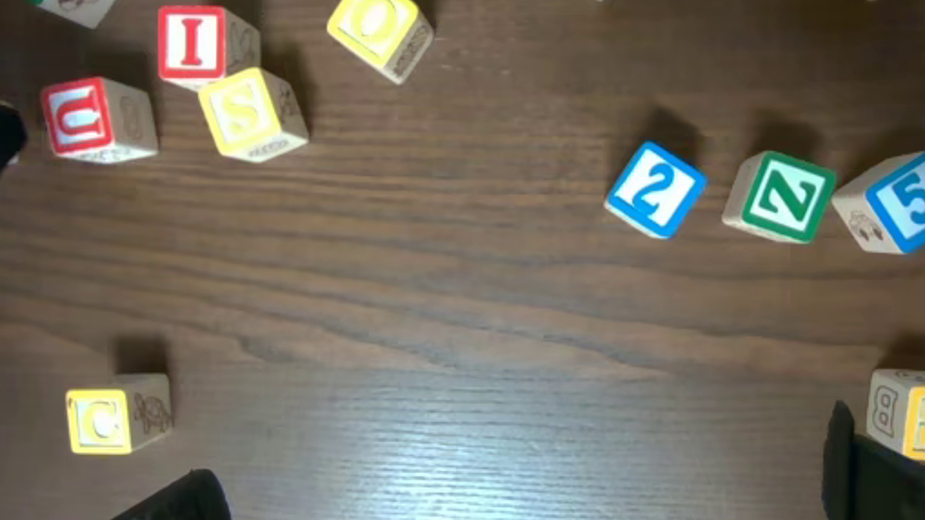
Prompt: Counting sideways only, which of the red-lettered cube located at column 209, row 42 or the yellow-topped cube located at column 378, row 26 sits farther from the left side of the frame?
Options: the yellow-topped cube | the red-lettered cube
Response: the yellow-topped cube

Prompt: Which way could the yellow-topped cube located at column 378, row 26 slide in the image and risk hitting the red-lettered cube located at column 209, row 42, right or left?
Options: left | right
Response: left

